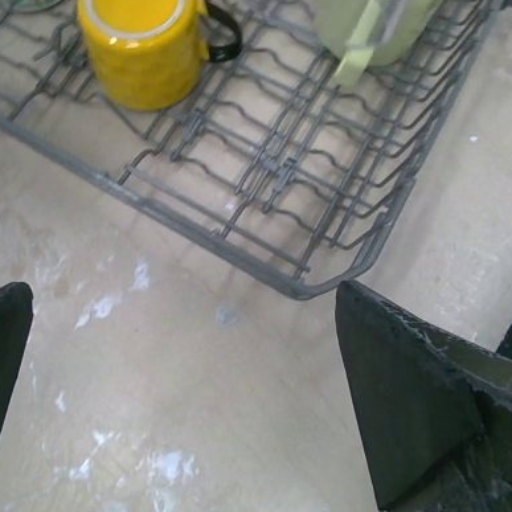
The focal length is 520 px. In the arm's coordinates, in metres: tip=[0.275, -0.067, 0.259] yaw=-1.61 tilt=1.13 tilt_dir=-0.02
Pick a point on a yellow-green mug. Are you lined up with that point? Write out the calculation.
Yellow-green mug: at (140, 7)
Spot straight below the gripper: (206, 339)
Offset right in the image ≈ -0.043 m
Offset up in the image ≈ 0.213 m
Image right, in the arm's axes = (cos(yaw), sin(yaw)) = (cos(-1.61), sin(-1.61)) = (-0.039, -0.999)
Image up, in the arm's axes = (-sin(yaw), cos(yaw)) = (0.999, -0.039)
Move = offset right * image right + offset up * image up = -0.043 * (-0.039, -0.999) + 0.213 * (0.999, -0.039) = (0.214, 0.035) m
New position = tip + move = (0.275, -0.067) + (0.214, 0.035) = (0.489, -0.032) m
Length of the move = sqrt(0.214^2 + 0.035^2) = 0.217 m
Lined up (within 0.02 m)? 0.217 >= 0.02, so no
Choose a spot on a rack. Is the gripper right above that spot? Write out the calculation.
Rack: at (281, 171)
Spot straight below the gripper: (206, 339)
Offset right in the image ≈ 0.059 m
Offset up in the image ≈ 0.129 m
Image right, in the arm's axes = (cos(yaw), sin(yaw)) = (cos(-1.61), sin(-1.61)) = (-0.039, -0.999)
Image up, in the arm's axes = (-sin(yaw), cos(yaw)) = (0.999, -0.039)
Move = offset right * image right + offset up * image up = 0.059 * (-0.039, -0.999) + 0.129 * (0.999, -0.039) = (0.127, -0.064) m
New position = tip + move = (0.275, -0.067) + (0.127, -0.064) = (0.402, -0.131) m
Length of the move = sqrt(0.127^2 + (-0.064)^2) = 0.142 m
Lined up (within 0.02 m)? 0.142 >= 0.02, so no
